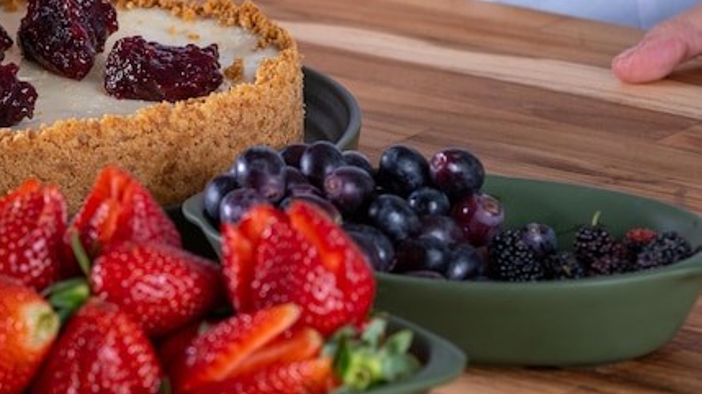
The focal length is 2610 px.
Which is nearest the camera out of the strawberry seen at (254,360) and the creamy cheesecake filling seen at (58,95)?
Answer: the strawberry
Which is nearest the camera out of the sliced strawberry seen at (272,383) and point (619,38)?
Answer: the sliced strawberry seen at (272,383)
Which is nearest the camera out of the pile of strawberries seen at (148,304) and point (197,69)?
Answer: the pile of strawberries seen at (148,304)
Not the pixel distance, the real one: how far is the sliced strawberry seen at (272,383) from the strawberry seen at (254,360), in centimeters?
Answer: 0.9 cm
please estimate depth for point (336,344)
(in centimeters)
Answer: 81.5 cm
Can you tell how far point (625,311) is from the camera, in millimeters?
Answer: 907 mm
